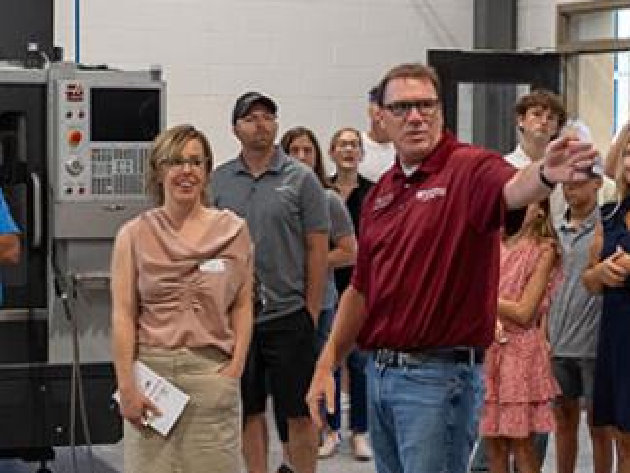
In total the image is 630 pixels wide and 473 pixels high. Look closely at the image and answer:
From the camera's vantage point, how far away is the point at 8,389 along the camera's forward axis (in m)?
7.53

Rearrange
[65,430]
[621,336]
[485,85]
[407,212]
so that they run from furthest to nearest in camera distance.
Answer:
[485,85]
[65,430]
[621,336]
[407,212]

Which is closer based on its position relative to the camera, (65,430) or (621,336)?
(621,336)

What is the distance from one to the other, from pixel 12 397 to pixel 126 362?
2.56 meters

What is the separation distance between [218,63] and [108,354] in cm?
407

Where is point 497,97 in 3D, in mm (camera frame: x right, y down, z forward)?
(1060, -808, 10854)

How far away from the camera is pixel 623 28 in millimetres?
10573

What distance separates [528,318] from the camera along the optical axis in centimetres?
629

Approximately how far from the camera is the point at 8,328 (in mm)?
7672

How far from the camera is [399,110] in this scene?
4287 mm

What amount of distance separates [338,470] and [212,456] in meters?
3.29

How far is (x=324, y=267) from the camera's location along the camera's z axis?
6.45 metres

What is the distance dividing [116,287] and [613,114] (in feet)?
19.8

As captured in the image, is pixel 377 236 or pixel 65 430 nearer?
pixel 377 236

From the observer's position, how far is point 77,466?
27.3 feet

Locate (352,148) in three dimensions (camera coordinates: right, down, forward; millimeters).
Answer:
(181, -425, 9038)

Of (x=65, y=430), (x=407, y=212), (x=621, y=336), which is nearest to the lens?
(x=407, y=212)

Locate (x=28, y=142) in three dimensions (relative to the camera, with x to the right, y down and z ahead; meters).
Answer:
(-1.16, -0.38, 7.65)

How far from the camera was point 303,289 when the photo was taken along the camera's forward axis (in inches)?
259

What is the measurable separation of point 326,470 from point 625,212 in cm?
269

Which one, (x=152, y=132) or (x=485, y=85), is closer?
(x=152, y=132)

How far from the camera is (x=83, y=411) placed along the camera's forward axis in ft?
23.8

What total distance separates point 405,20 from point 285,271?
5.55m
